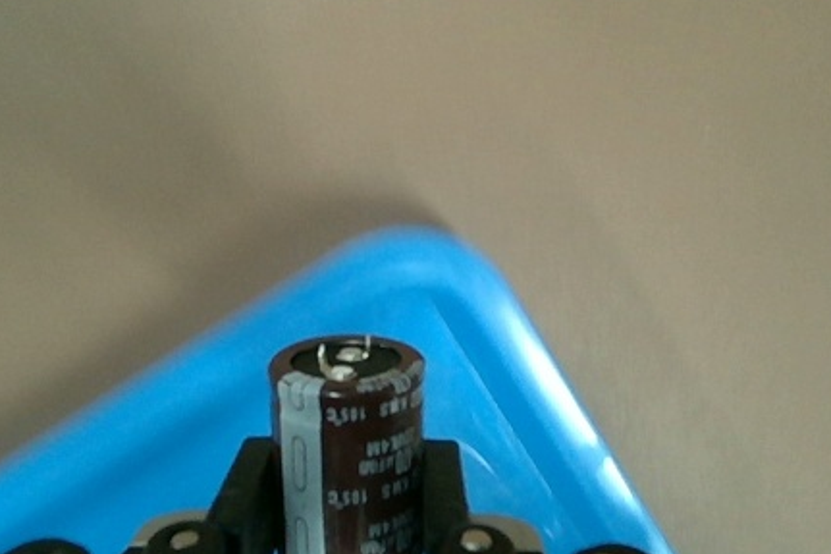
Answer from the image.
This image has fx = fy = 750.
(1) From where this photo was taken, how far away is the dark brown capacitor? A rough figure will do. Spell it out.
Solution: Thirteen centimetres
